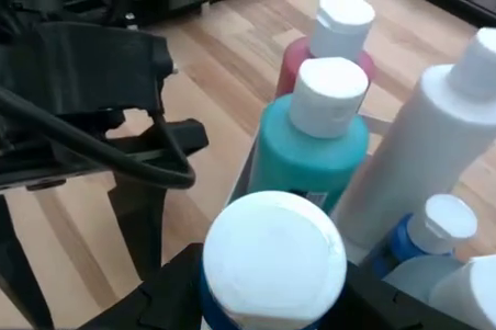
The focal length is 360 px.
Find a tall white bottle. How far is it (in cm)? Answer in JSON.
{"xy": [460, 109], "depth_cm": 16.7}
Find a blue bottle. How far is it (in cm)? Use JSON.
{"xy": [314, 132], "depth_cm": 14.8}
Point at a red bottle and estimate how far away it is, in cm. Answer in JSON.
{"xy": [346, 15], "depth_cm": 16.7}
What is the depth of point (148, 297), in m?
0.071
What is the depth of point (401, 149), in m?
0.197
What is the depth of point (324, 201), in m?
0.163
